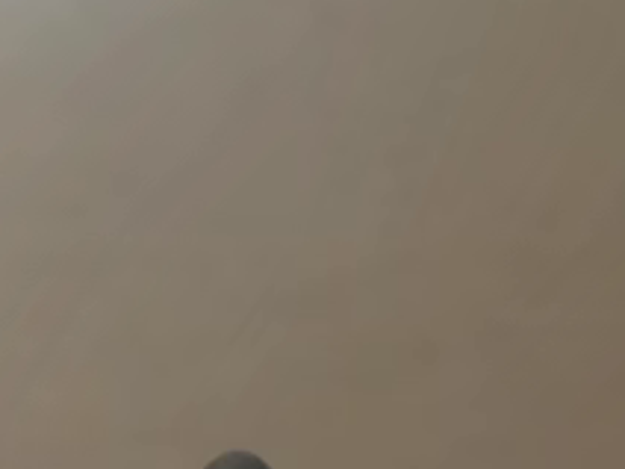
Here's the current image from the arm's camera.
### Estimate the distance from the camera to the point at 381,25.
45.0cm.

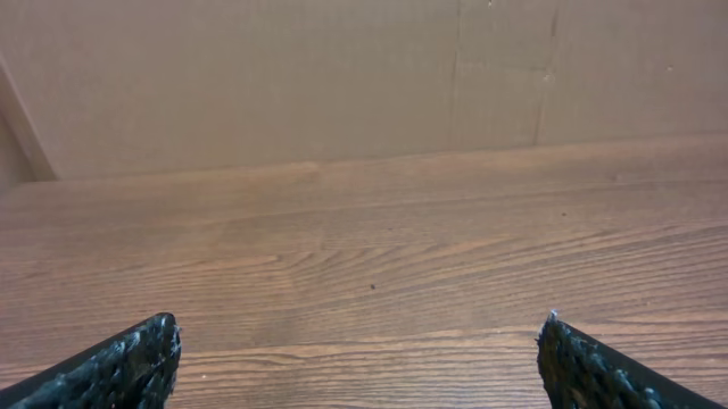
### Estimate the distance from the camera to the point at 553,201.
45.9cm.

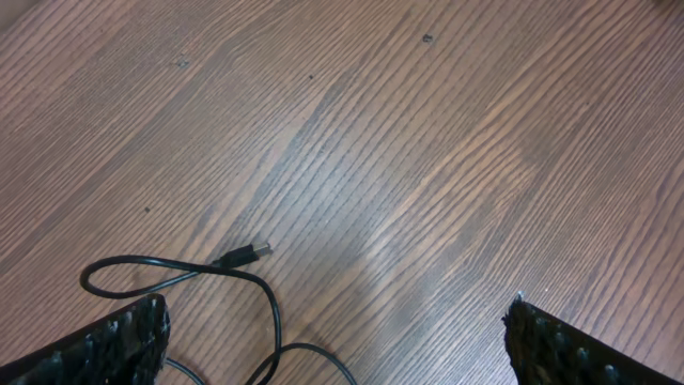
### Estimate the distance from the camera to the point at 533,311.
8.5cm.

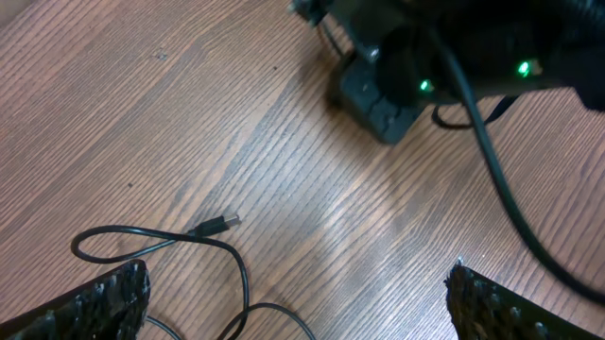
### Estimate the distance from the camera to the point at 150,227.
28.9cm.

